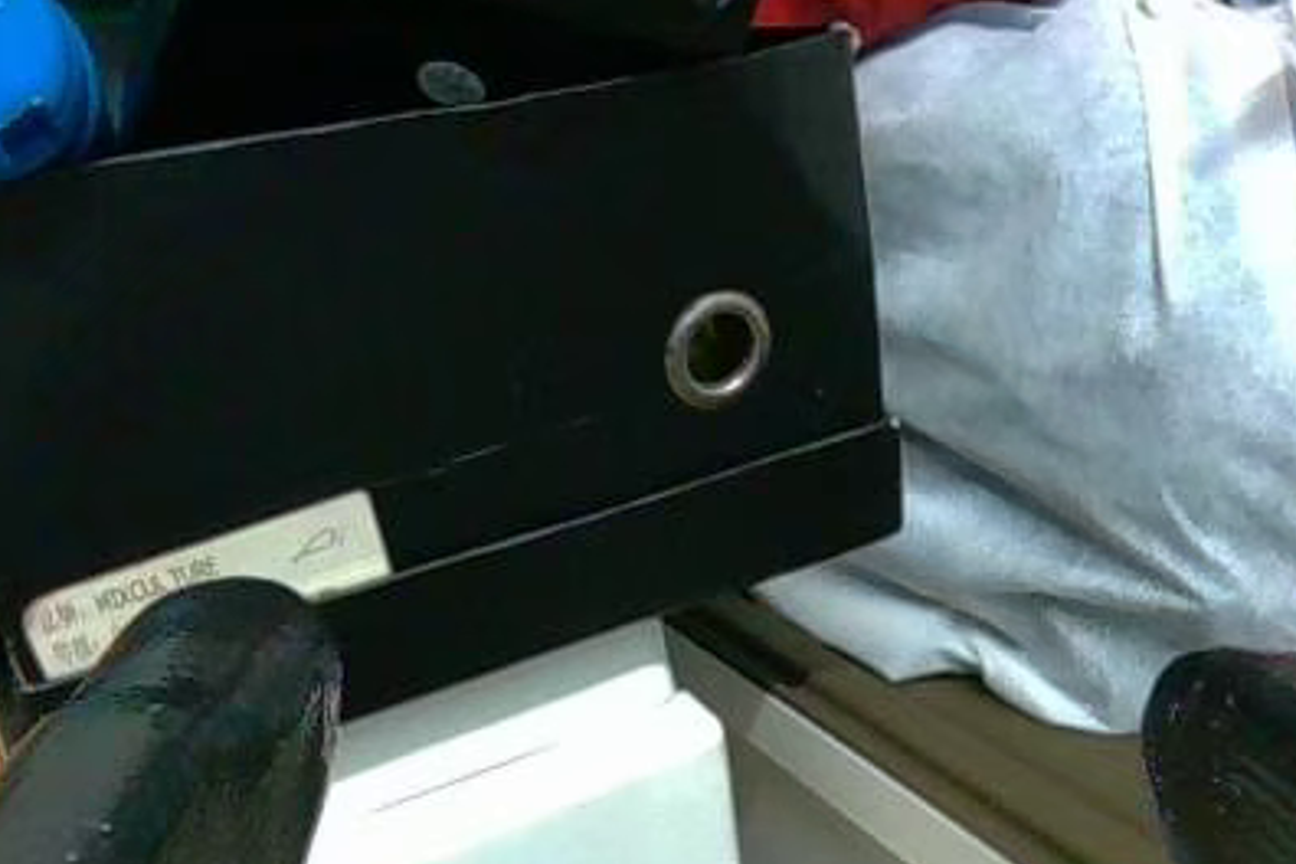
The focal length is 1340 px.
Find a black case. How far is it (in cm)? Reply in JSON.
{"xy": [135, 355], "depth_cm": 24.4}
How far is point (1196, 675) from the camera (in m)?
0.097
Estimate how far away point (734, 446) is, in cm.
30.8
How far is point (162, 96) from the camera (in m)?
0.261
